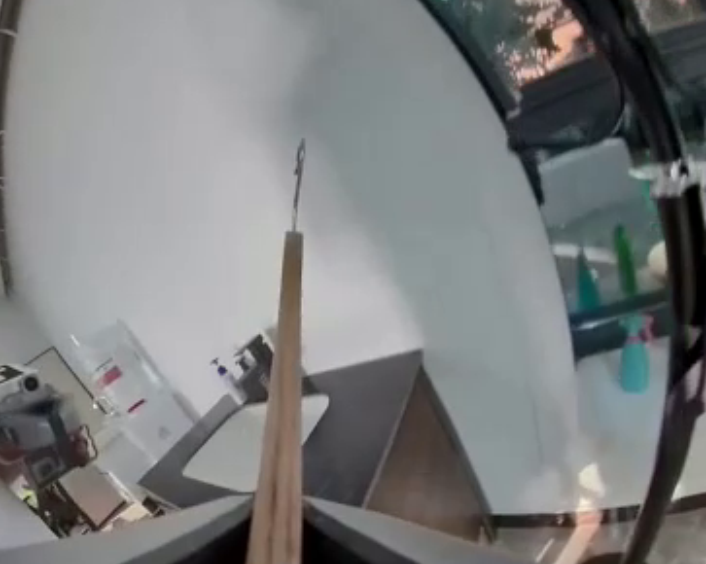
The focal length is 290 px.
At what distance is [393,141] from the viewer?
1.712 ft

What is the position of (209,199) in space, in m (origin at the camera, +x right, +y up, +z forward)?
(-0.355, 0.226, 0.701)

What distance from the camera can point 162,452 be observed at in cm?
105.9

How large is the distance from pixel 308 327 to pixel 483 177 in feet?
1.669

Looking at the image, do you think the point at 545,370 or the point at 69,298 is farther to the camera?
the point at 69,298

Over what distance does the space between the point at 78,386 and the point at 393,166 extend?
346.5 centimetres

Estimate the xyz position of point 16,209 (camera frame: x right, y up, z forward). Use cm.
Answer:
(-223.5, 68.9, 125.0)

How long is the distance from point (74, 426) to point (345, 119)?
61.2 cm

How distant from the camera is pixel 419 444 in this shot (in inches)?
20.43

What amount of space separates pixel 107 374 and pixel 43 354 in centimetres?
219.8

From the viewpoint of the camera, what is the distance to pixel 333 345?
29.20 inches

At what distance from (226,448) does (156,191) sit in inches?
30.52

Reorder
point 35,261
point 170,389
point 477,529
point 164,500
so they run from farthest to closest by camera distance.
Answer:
point 35,261 → point 170,389 → point 477,529 → point 164,500

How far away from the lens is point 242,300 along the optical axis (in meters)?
0.800

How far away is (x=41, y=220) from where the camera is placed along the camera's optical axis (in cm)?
113.6

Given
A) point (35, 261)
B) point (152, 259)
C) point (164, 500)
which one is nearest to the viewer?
point (164, 500)

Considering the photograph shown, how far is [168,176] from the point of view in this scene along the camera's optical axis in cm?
71.6

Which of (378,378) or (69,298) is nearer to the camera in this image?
(378,378)

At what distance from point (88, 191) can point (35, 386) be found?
3.461ft

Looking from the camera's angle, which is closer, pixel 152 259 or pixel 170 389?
pixel 152 259

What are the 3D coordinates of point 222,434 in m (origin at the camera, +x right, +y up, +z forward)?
(-0.370, -0.441, 0.718)

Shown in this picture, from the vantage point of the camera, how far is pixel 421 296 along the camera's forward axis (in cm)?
61.4

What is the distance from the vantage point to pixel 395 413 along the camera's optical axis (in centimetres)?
47.6
